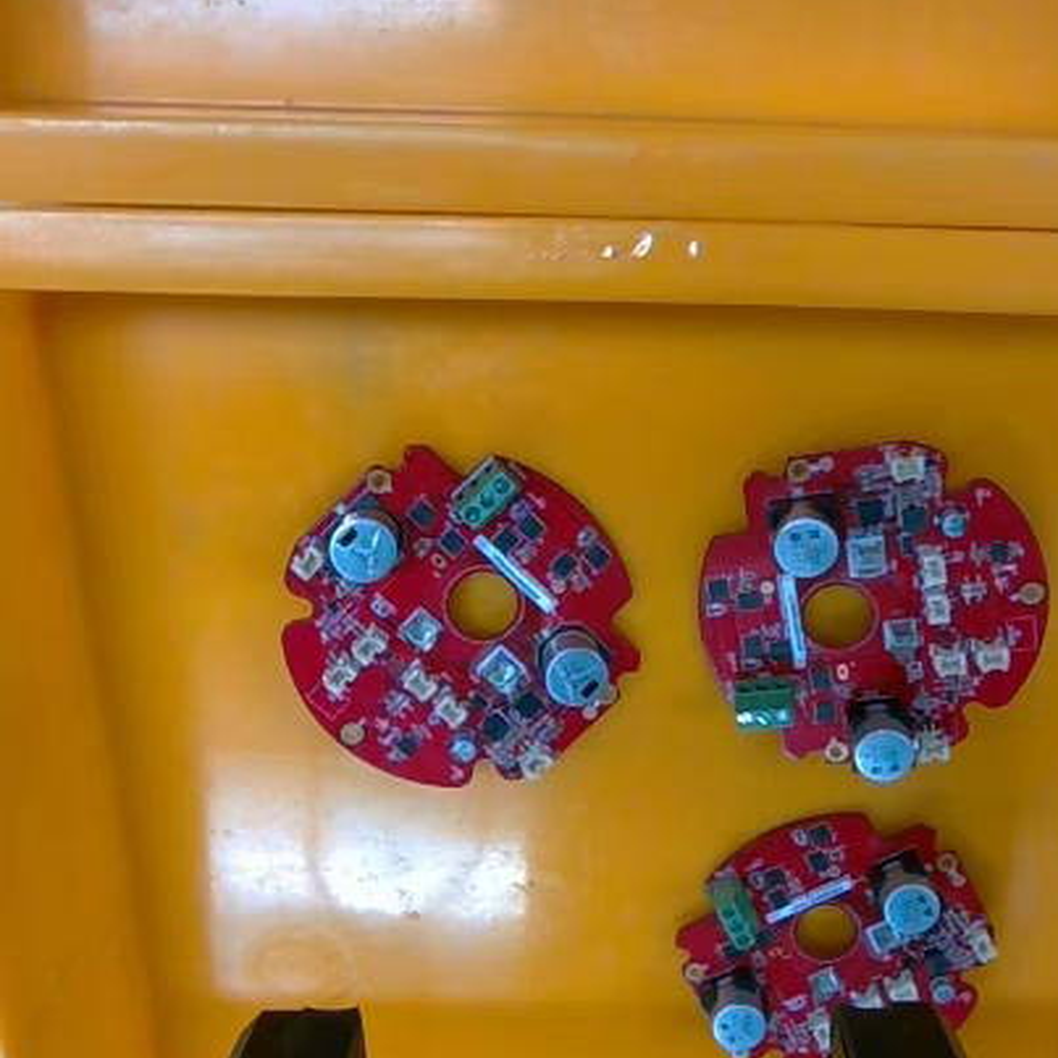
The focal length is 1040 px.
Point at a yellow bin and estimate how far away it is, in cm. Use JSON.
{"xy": [290, 124], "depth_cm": 18.2}
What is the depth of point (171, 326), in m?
0.255
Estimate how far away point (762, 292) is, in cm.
19.3
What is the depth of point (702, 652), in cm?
28.9
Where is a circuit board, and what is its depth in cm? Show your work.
Location: (379, 649)
Edges: (339, 739), (576, 502)
Size in the image = √((576 - 339)² + (739 - 502)²) = 335 px
Actual size ≈ 9.1 cm
Depth = focal length × actual size / size in the image = 1040 × 9.1 / 335 = 28.3 cm
